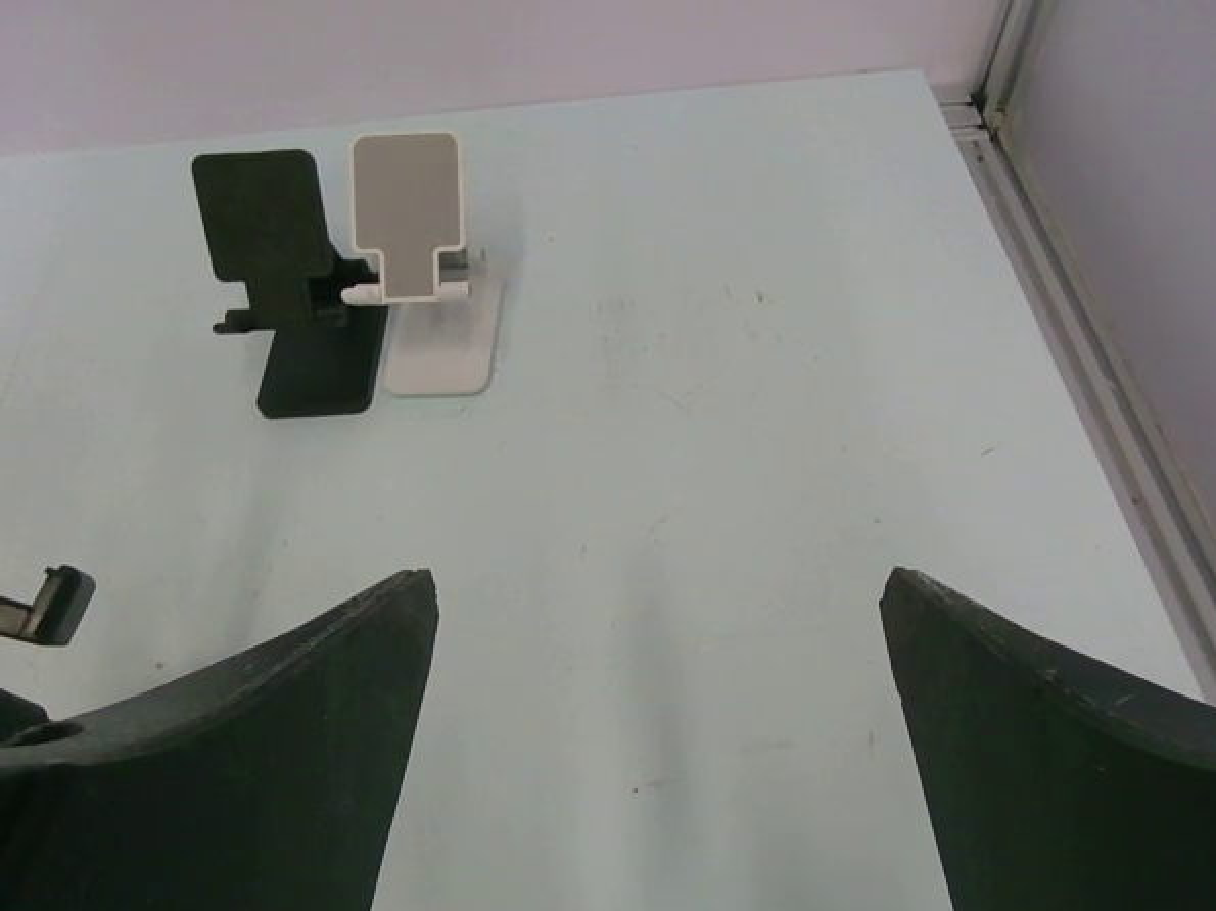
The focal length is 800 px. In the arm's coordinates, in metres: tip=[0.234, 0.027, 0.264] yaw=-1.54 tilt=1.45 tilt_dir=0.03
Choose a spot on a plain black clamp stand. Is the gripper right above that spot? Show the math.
Plain black clamp stand: pixel (260, 199)
Spot straight below the gripper: (695, 831)
Gap right in the picture ≈ -0.226 m
Gap up in the picture ≈ 0.304 m
Picture right, in the arm's axes = (cos(yaw), sin(yaw)) = (cos(-1.54), sin(-1.54)) = (0.031, -1.000)
Picture up, in the arm's axes = (-sin(yaw), cos(yaw)) = (1.000, 0.031)
Move = gap right × picture right + gap up × picture up = -0.226 × (0.031, -1.000) + 0.304 × (1.000, 0.031) = (0.297, 0.235) m
New position = tip + move = (0.234, 0.027) + (0.297, 0.235) = (0.531, 0.262) m
Length of the move = √(0.297² + 0.235²) = 0.379 m
Lined up (within 0.02 m)? 0.379 ≥ 0.02, so no
